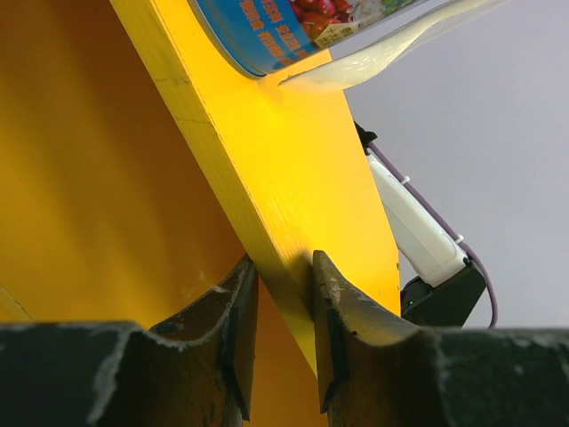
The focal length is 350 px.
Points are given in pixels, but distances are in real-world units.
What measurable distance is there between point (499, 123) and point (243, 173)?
719mm

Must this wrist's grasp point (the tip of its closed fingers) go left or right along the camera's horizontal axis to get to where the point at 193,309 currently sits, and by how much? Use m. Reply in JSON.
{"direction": "left", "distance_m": 0.022}

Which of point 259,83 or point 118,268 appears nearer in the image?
point 259,83

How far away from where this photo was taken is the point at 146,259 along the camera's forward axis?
10.60 inches

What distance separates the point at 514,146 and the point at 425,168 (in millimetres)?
168

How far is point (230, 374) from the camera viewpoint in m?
0.071

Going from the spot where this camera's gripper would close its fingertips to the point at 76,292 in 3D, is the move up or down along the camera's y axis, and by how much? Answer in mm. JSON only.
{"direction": "down", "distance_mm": 30}

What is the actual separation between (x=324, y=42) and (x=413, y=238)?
340 millimetres

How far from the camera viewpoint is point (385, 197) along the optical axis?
0.419m

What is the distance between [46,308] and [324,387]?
0.584 ft

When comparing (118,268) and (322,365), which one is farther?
(118,268)

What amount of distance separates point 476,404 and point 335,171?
198 mm

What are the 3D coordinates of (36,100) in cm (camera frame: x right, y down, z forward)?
(-16.1, -7.2, 21.8)

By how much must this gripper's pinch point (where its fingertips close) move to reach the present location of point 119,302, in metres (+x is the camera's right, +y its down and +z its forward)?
(-0.116, 0.043, 0.089)

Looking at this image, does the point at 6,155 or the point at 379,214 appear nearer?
the point at 6,155

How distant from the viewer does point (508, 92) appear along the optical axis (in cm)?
65.3

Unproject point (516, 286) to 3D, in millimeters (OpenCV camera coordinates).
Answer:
(471, 154, 714)

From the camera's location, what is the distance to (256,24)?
0.362 ft

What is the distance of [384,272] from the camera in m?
0.285

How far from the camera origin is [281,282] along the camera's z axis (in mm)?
128

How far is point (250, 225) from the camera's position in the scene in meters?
0.119

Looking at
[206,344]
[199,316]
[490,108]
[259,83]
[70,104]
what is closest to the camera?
[206,344]

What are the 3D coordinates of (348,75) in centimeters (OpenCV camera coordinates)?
(2.2, -5.1, 12.8)

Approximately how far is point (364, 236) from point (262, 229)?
14.6 cm

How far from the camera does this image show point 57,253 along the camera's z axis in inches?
8.23

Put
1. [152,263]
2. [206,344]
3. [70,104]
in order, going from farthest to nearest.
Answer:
[152,263] → [70,104] → [206,344]

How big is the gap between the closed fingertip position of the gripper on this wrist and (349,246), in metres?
0.071
